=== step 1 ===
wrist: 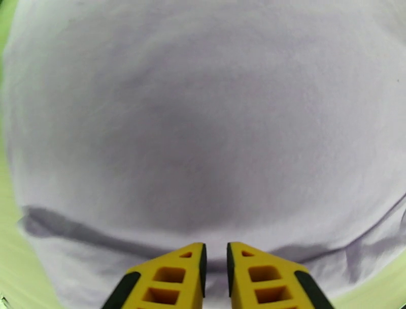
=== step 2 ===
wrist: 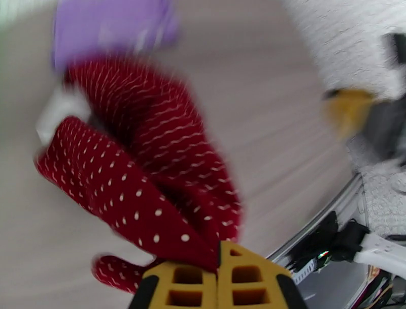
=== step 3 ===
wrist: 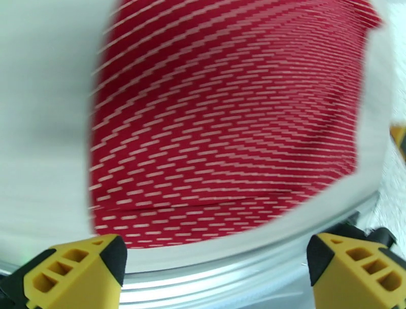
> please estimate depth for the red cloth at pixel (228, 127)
20.3 cm
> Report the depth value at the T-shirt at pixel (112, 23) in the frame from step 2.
29.8 cm
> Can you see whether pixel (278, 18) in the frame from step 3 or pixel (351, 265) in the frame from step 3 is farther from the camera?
pixel (278, 18) in the frame from step 3
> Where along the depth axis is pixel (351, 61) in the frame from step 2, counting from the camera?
49.7 cm
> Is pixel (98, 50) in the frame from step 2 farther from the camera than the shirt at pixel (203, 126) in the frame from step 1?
yep
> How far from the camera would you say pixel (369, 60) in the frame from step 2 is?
44.2 cm
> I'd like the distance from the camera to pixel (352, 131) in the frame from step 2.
14.9 cm
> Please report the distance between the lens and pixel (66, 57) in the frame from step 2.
26.1 cm
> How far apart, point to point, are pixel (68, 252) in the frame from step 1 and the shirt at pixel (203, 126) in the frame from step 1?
13.8 cm
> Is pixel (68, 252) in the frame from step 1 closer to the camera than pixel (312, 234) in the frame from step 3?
yep
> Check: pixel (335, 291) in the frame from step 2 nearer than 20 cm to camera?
nope
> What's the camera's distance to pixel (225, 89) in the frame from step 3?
19.2 cm
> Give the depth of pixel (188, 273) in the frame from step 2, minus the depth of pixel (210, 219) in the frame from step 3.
-14.7 cm
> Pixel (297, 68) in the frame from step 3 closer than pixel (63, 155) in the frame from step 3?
nope
